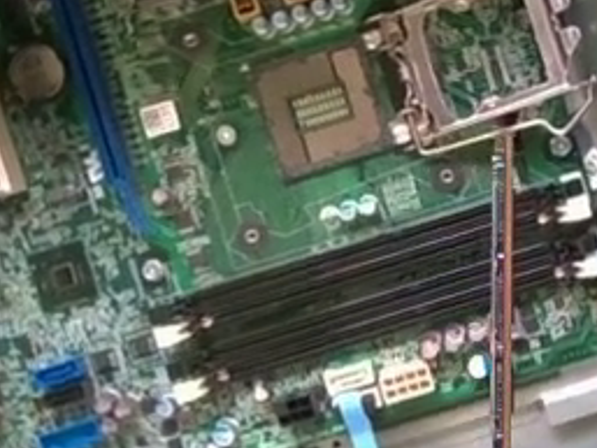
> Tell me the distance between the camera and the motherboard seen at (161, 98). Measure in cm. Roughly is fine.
35
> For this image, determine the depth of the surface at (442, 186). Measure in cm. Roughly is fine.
33
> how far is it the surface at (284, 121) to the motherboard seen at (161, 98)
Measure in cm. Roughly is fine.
5
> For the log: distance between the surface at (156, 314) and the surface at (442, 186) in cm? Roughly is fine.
11
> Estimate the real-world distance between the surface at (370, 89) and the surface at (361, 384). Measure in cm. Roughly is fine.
11
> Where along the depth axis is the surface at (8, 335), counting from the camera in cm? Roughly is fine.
36
